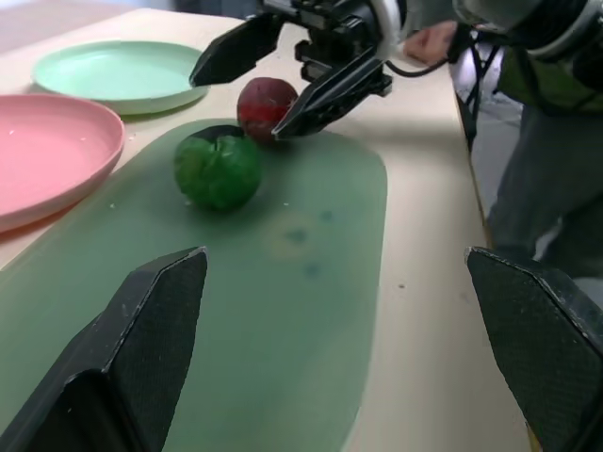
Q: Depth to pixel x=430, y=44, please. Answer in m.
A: 0.568 m from the camera.
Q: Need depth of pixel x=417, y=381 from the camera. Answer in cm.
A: Its depth is about 17.7 cm.
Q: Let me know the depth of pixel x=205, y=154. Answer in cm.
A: Maybe 23.1 cm.
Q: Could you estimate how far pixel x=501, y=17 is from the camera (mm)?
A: Roughly 277 mm.
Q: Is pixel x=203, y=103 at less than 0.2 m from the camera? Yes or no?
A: No.
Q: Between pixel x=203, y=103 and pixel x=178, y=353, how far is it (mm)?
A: approx 379 mm
